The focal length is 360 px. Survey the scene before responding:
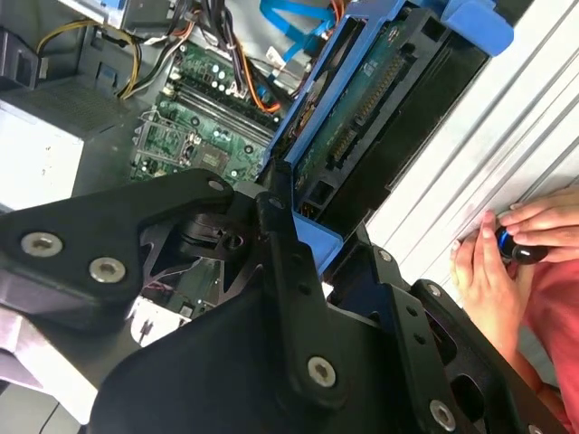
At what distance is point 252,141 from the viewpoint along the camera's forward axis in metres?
0.456

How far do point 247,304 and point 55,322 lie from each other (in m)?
0.038

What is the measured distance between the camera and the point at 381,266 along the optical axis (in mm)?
122

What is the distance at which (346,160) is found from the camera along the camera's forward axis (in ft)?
0.412

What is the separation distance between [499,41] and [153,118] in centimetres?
42.5

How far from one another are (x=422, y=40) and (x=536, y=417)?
10.4cm

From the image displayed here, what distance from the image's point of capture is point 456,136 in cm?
45.3

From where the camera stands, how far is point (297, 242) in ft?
0.325

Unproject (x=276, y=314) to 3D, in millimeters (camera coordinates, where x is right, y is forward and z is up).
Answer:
(-2, 75, -21)

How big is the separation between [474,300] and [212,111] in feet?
1.480

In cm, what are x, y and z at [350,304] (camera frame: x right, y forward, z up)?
(2.1, 12.2, -3.1)

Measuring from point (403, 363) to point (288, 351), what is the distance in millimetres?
29

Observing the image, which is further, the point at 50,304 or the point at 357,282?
the point at 357,282

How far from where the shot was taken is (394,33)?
0.116 metres

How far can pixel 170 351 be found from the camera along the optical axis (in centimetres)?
6.4

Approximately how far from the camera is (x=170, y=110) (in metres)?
0.448

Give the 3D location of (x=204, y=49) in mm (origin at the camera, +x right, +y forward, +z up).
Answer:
(-97, 416, 193)

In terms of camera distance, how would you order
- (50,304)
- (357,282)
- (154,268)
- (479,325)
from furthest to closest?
(479,325) → (357,282) → (154,268) → (50,304)

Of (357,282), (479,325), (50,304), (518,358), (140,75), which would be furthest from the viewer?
(518,358)

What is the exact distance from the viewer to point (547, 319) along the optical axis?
1.944 ft

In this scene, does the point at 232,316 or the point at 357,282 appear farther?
the point at 357,282

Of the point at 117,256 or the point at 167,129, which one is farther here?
the point at 167,129

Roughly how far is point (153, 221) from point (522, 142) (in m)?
0.498
